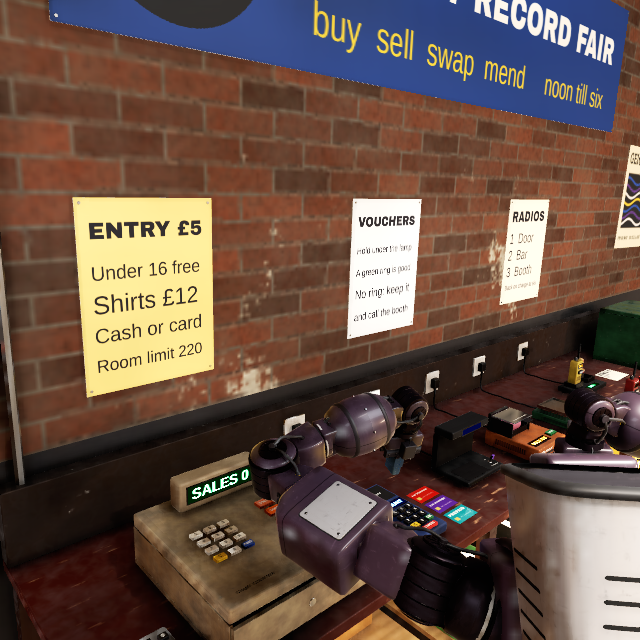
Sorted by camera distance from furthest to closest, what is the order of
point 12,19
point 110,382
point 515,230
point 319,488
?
point 515,230
point 110,382
point 12,19
point 319,488

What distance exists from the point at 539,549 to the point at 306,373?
4.242ft

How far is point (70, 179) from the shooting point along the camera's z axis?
4.167 ft

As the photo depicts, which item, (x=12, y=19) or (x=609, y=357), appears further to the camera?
(x=609, y=357)

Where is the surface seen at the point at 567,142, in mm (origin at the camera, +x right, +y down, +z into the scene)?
(1214, -870, 2779)

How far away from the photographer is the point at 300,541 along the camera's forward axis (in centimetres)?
92.7

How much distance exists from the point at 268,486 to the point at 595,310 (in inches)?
113.46

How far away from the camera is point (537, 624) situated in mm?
653

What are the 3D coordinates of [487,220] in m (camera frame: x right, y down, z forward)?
(0.720, -0.428, 2.437)

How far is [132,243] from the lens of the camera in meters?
1.392

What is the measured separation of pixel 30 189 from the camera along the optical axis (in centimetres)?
121.9

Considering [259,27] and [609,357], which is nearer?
[259,27]

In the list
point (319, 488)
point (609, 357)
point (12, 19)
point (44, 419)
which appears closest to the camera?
point (319, 488)

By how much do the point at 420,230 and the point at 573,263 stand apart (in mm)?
1378

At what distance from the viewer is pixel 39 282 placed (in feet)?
4.161

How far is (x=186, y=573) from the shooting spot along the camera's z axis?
3.694 ft

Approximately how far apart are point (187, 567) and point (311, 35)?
1.423 metres

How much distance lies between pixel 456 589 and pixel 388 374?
1.314m

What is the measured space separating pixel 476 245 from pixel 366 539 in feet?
5.785

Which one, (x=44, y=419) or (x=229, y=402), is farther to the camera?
(x=229, y=402)

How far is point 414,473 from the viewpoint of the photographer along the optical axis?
1780 millimetres

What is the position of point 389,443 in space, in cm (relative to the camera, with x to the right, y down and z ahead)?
(15.7, 27.9, 128.2)

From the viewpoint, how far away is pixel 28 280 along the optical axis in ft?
4.108
